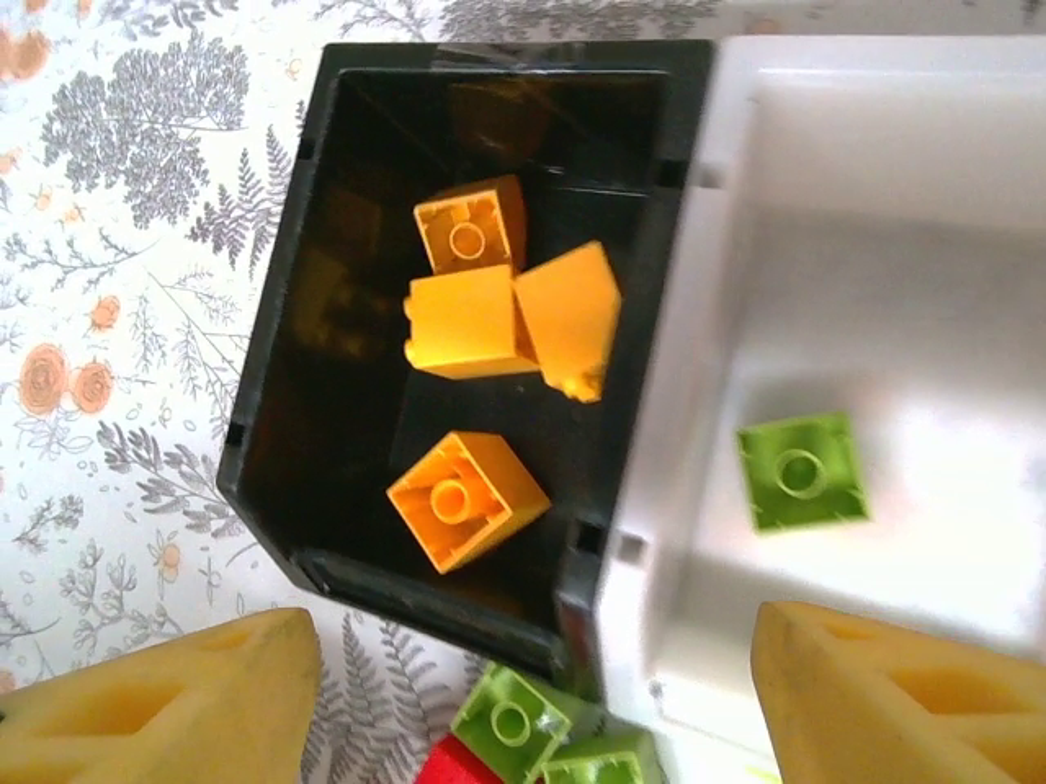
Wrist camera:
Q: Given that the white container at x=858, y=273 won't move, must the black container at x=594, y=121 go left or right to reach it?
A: right
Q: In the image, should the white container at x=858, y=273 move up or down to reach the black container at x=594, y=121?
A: up
